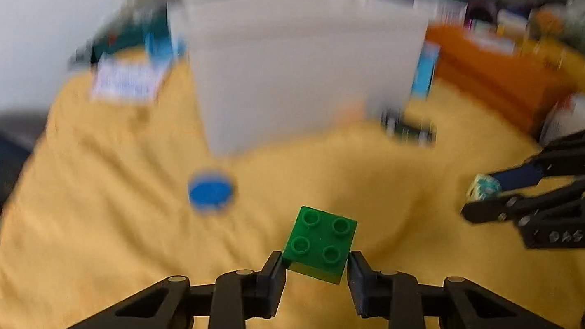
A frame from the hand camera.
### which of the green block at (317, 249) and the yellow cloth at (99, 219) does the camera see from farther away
That would be the yellow cloth.

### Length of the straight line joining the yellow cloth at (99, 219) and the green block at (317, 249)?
19.6 centimeters or so.

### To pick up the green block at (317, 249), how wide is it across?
roughly 2.7 centimeters

